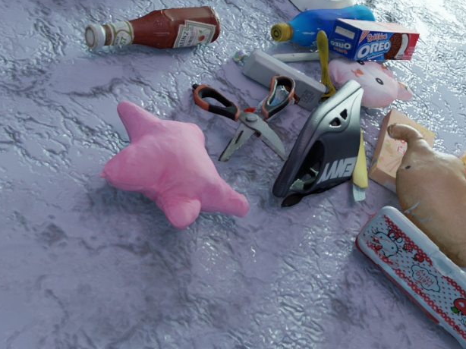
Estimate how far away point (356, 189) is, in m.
0.956
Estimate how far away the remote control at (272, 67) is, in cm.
105.3
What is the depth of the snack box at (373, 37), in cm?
119.8
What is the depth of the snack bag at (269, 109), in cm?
99.8
